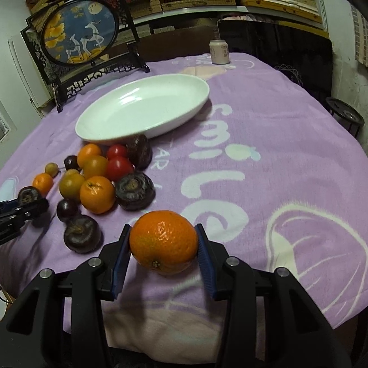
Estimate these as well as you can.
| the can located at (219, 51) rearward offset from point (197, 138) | 21.4 cm. |
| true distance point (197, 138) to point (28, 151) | 45.3 cm. |
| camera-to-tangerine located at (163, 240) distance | 9.2 cm. |
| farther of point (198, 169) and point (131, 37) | Point (131, 37). |
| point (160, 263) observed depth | 9.2 cm. |
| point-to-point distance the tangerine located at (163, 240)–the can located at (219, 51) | 60.5 cm. |
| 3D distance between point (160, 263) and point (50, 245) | 15.4 cm. |
